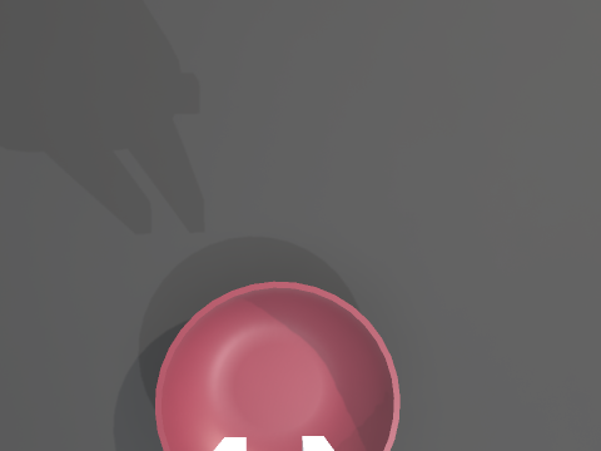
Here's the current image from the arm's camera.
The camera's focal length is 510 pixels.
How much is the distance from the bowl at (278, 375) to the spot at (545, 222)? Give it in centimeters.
16.8 cm.
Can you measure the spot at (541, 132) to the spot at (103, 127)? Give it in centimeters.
23.9 cm.
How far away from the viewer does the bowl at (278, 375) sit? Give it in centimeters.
26.9 cm.
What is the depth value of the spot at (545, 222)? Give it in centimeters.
28.2 cm.
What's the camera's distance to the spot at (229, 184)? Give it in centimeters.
27.2 cm.
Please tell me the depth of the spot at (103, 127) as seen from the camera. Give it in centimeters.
26.8 cm.
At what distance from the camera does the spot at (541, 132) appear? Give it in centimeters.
28.2 cm.
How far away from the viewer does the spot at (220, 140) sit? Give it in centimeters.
27.2 cm.
